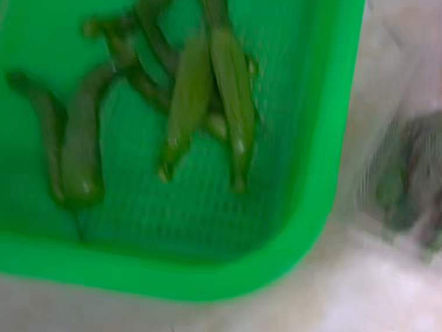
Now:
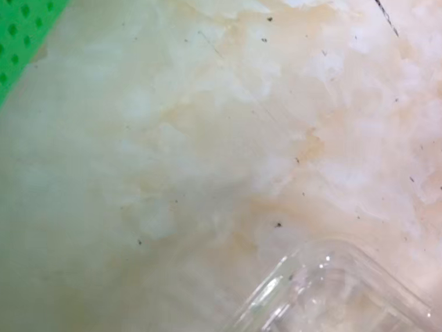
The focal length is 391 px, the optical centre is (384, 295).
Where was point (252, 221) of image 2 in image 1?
hidden
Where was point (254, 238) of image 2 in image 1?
hidden
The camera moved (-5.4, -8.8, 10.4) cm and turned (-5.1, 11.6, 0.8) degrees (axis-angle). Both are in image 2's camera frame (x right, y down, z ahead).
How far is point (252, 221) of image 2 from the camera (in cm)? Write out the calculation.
Same point in image 1: hidden, so can't triangulate
Depth ~ 16.8 cm
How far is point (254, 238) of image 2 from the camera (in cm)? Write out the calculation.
Same point in image 1: hidden, so can't triangulate
Depth ~ 16.8 cm
